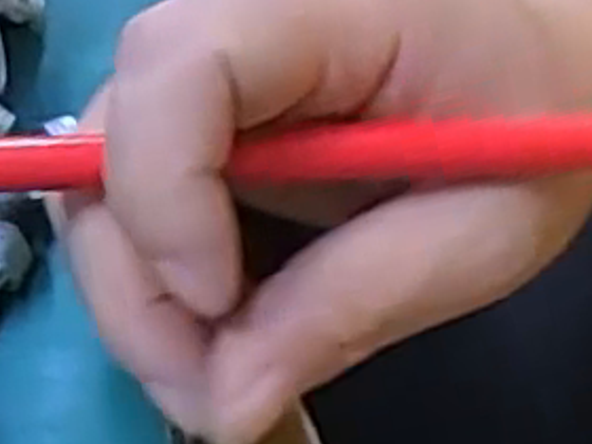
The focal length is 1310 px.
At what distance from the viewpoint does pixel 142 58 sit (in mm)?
189

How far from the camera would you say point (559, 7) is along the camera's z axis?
0.249 m

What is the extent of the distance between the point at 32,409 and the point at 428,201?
96 mm

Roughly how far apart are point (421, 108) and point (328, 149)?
17 millimetres

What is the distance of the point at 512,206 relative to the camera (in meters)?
0.219

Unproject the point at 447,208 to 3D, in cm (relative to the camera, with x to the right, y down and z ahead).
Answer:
(2.4, -0.2, 21.9)

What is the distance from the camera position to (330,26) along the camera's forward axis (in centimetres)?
19.9

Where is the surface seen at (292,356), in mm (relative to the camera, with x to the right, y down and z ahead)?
(-1, 21, 208)

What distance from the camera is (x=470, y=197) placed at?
8.59 inches

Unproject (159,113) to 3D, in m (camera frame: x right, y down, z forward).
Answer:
(-0.020, -0.016, 0.187)

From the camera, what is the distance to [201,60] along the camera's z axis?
0.186 metres

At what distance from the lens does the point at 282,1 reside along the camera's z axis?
19.4cm

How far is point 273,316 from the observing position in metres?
0.209

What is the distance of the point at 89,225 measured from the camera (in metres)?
0.207
